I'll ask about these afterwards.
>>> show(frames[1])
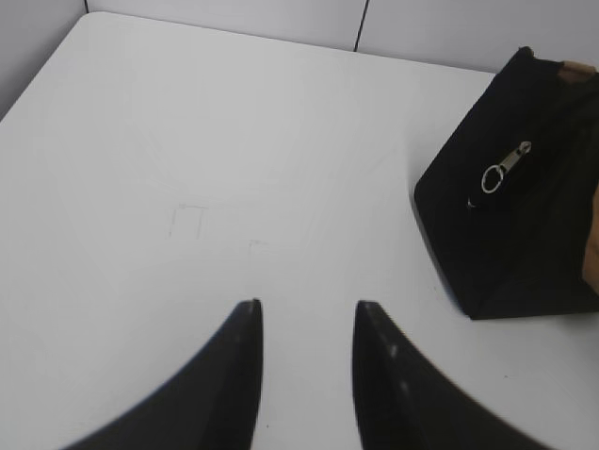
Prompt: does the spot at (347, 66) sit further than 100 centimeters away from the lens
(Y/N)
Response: N

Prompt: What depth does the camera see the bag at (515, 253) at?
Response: ~36.3 centimeters

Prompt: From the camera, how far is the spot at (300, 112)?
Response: ~59.4 centimeters

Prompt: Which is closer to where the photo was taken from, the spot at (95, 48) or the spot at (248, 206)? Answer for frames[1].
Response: the spot at (248, 206)

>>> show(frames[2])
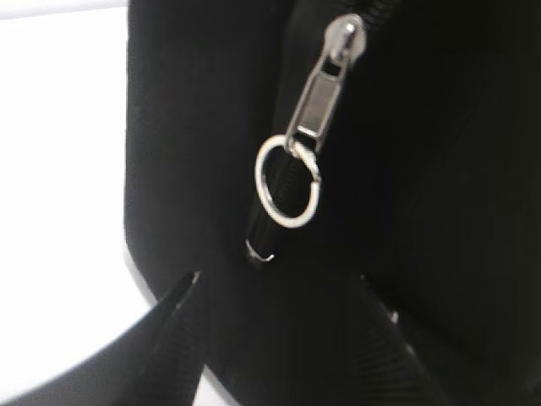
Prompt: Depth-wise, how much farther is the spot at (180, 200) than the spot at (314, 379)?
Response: ~2.7 centimeters

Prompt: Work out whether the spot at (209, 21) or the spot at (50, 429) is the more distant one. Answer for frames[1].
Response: the spot at (209, 21)

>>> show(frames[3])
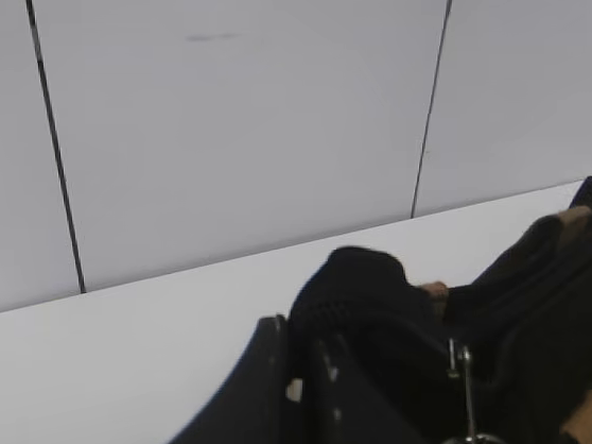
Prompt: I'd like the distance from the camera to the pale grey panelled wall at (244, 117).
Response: ~52.8 centimeters

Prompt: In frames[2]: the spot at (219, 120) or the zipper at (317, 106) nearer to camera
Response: the zipper at (317, 106)

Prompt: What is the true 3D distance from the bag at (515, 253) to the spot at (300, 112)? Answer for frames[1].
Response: ~33.1 centimeters

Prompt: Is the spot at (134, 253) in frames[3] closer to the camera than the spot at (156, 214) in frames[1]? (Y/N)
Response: N

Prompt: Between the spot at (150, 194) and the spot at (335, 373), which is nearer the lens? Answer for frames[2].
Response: the spot at (335, 373)

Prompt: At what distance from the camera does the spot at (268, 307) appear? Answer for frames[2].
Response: ~13.8 centimeters

